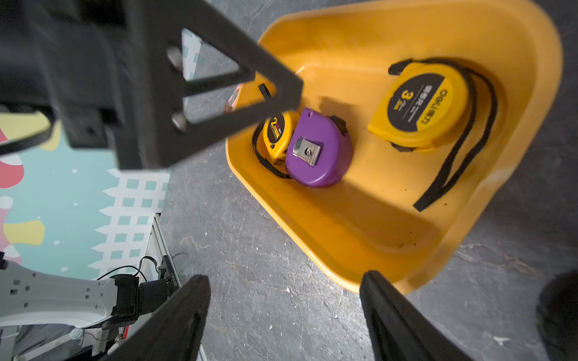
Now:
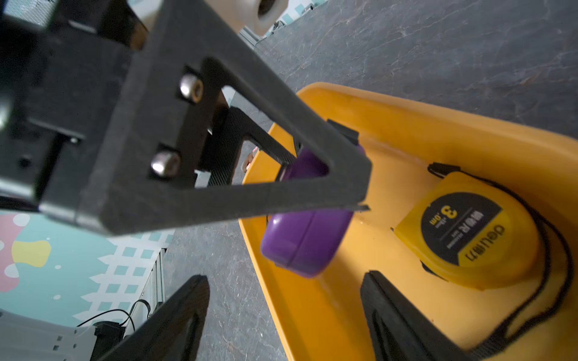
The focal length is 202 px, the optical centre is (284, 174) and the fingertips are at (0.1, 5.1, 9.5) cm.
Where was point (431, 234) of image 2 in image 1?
[396, 116]
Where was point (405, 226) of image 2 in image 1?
[376, 119]
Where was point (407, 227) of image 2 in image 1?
[377, 119]
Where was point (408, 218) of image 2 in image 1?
[377, 112]
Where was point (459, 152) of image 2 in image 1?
[409, 44]
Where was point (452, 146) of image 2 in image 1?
[403, 41]
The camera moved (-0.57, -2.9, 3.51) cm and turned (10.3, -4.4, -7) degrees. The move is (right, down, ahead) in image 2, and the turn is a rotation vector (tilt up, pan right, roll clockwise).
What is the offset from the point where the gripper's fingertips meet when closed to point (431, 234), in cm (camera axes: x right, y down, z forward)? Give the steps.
In image 1: (396, 116)
Lens distortion: small, but non-square pixels can throw off triangulation
Estimated depth ~ 12.7 cm
Right of the camera ~ 9.3 cm
Down from the camera ~ 3.5 cm
Offset = (right, down, depth) - fingertips = (9.3, 3.5, 12.7) - (0.1, 5.1, 9.5) = (9.2, -1.6, 3.2) cm
If I closed now, would that point be between the fingertips? no
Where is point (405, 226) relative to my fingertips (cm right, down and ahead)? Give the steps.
In image 1: (376, 119)
Lens distortion: small, but non-square pixels can throw off triangulation
Estimated depth ~ 14.0 cm
Right of the camera ~ 8.4 cm
Down from the camera ~ 3.4 cm
Offset = (right, down, depth) - fingertips = (8.4, 3.4, 14.0) - (0.1, 5.1, 9.5) = (8.3, -1.7, 4.5) cm
If I closed now, would that point be between the fingertips? no
